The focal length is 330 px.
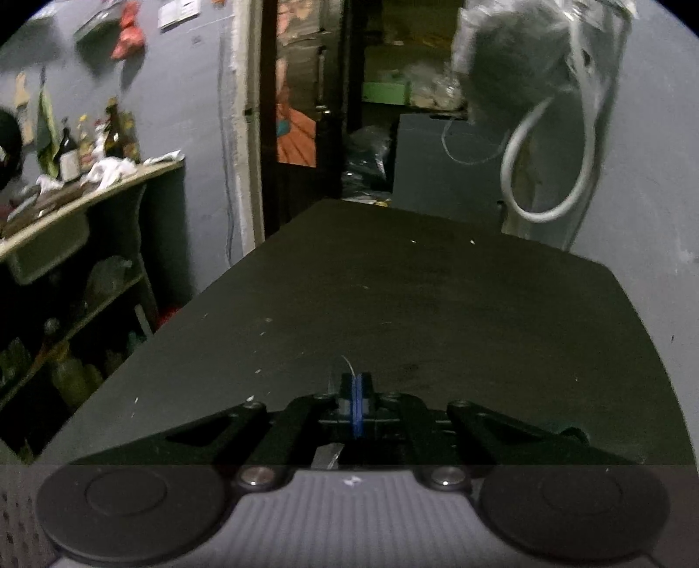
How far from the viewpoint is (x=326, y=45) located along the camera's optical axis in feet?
3.576

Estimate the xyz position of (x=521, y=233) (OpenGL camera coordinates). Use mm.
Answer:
(363, 156, -628)

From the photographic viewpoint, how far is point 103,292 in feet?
2.675

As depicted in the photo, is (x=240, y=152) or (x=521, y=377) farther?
(x=240, y=152)

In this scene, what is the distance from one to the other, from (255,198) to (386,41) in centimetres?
132.0

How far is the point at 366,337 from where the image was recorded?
24.4 cm

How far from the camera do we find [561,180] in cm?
51.4

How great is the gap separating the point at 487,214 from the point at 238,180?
747 millimetres

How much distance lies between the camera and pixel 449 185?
3.098ft

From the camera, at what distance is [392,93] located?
1.454 meters

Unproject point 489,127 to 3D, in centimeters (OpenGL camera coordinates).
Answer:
(25.1, 33.3, -50.4)

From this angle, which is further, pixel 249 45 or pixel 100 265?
pixel 100 265

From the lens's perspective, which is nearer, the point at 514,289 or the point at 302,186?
the point at 514,289

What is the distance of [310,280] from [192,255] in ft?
2.838

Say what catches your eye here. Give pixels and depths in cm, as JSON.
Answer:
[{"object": "grey looped hose", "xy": [546, 175], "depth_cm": 54.0}, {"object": "side shelf", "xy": [88, 197], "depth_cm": 55.9}, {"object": "open doorway", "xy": [306, 109], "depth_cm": 130.6}, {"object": "dark table", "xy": [437, 306], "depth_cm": 28.1}]

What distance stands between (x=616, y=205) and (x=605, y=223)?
4.5 centimetres

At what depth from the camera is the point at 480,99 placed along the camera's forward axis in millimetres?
453

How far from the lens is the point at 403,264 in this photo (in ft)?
1.105
